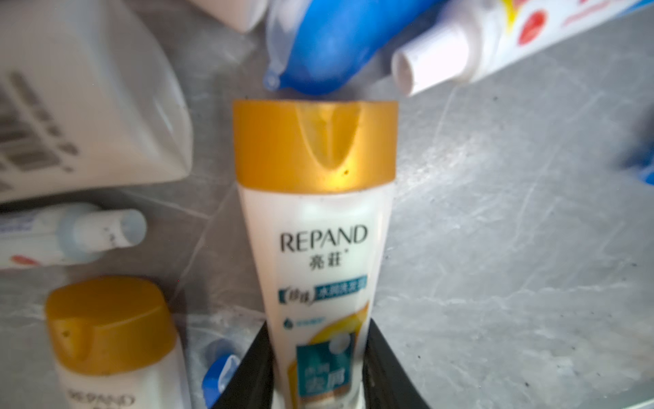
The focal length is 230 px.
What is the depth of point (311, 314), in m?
0.060
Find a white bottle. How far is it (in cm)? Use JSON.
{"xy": [62, 235], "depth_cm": 6.3}
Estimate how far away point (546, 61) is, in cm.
6.9
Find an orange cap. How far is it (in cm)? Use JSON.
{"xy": [112, 331], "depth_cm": 7.0}
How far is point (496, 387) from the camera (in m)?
0.125
